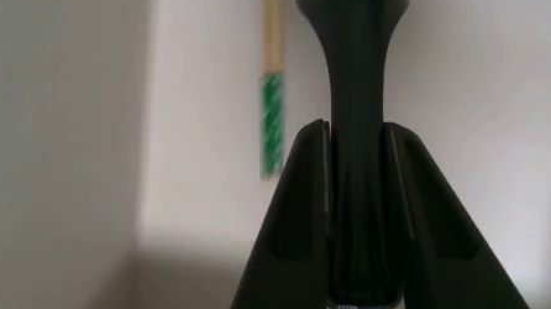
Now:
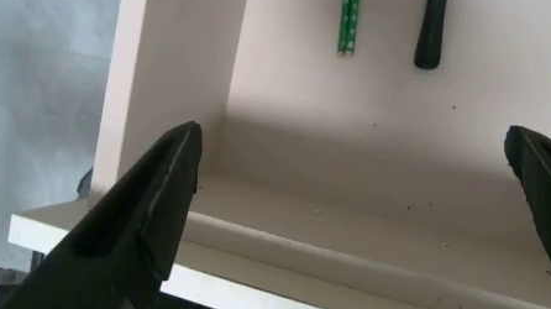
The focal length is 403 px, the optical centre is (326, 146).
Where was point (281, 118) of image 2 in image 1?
[204, 254]
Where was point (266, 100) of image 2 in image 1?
[184, 235]
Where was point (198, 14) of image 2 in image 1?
[64, 178]
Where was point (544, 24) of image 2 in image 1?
[504, 124]
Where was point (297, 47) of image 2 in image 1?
[214, 169]
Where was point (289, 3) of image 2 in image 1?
[198, 117]
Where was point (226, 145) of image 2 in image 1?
[142, 291]
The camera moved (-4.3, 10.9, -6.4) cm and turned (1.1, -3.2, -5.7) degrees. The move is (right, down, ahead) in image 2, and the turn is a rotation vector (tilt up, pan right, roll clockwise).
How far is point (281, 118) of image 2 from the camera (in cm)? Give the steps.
In image 1: (204, 254)
Lens distortion: small
Without the rotation = (204, 254) rotated by (-1.1, 3.2, 5.7) degrees = (217, 249)
Parallax in y = 249 - 118 = 131 px
Pixels from centre = 249 - 146 = 103 px
Depth = (focal length * move down - pixels from centre * move ahead) / parallax = (403 * 10.9 - 103 * (-6.4)) / 131 = (4392.7 - (-659.2)) / 131 = 5051.9 / 131 = 38.6 cm
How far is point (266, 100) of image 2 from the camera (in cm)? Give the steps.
In image 1: (184, 235)
Lens distortion: small
Without the rotation = (184, 235) rotated by (-1.1, 3.2, 5.7) degrees = (200, 228)
Parallax in y = 228 - 100 = 128 px
Pixels from centre = 228 - 146 = 82 px
Depth = (focal length * move down - pixels from centre * move ahead) / parallax = (403 * 10.9 - 82 * (-6.4)) / 128 = (4392.7 - (-524.8)) / 128 = 4917.5 / 128 = 38.4 cm
